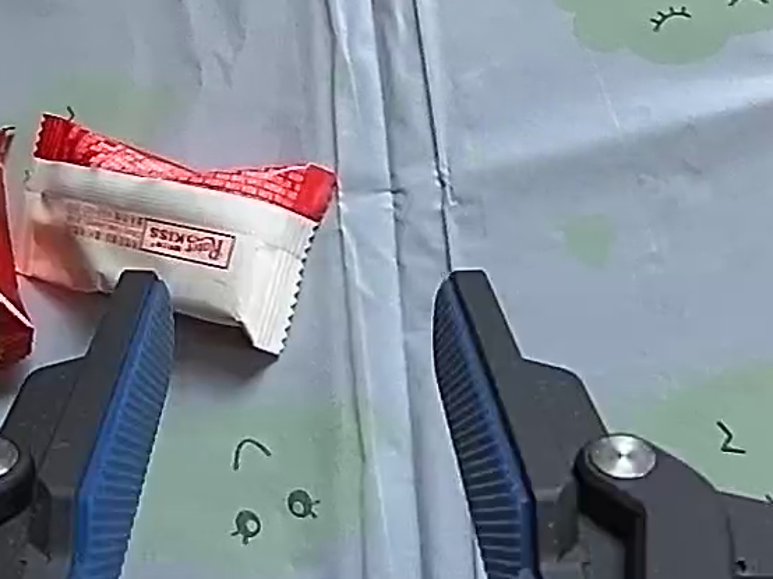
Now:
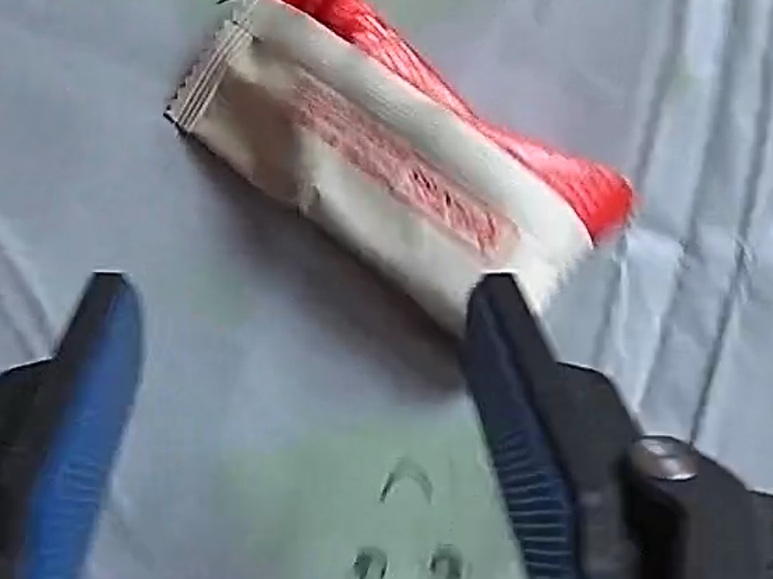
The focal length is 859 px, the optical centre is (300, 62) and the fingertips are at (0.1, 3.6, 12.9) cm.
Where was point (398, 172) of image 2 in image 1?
[142, 235]
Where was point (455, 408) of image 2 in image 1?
[263, 385]
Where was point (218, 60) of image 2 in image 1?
[27, 219]
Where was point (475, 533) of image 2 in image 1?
[311, 473]
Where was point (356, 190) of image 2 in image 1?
[124, 260]
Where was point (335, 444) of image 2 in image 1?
[186, 441]
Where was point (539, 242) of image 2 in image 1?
[257, 238]
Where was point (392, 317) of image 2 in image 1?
[188, 336]
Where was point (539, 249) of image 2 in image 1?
[258, 243]
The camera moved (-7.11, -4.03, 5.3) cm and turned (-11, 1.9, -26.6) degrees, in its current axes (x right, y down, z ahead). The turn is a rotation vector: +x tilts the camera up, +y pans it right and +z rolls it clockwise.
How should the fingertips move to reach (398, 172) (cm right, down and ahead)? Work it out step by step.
In image 1: (142, 235)
Lens distortion: small
With the camera's turn undone = (142, 235) rotated by (11, -1.9, 26.6) degrees = (92, -20)
Disparity in x = 92 − 398 = -306 px
Pixels from centre = 92 − 300 = -208 px
Depth = (focal length × move right − pixels from centre × move ahead) ÷ disparity = (859 × (-7.11) − (-208) × 5.3) ÷ (-306) = (-6107.49 − (-1102.4)) ÷ (-306) = -5005.09 ÷ (-306) = 16.4 cm
Right of the camera = (x − centre x) × depth ÷ focal length = (398 − 300) × 16.4 ÷ 859 = 1.9 cm
Down from the camera = (y − centre y) × depth ÷ focal length = (172 − 62) × 16.4 ÷ 859 = 2.1 cm
Offset = (right, down, depth) − fingertips = (1.9, 2.1, 16.4) − (0.1, 3.6, 12.9) = (1.8, -1.5, 3.5) cm
Would closing now pinch that exact spot? no
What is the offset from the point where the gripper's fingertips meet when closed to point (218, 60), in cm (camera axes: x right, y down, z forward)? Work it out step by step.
In image 1: (27, 219)
Lens distortion: too large to triangulate
Depth by eye ≈ 18.1 cm
Right of the camera = (x − centre x) × depth ÷ focal length = (218 − 300) × 18.1 ÷ 859 = -1.7 cm
Down from the camera = (y − centre y) × depth ÷ focal length = (60 − 62) × 18.1 ÷ 859 = 0.0 cm
Offset = (right, down, depth) − fingertips = (-1.7, 0.0, 18.1) − (0.1, 3.6, 12.9) = (-1.8, -3.6, 5.2) cm
Would closing now pinch that exact spot? no
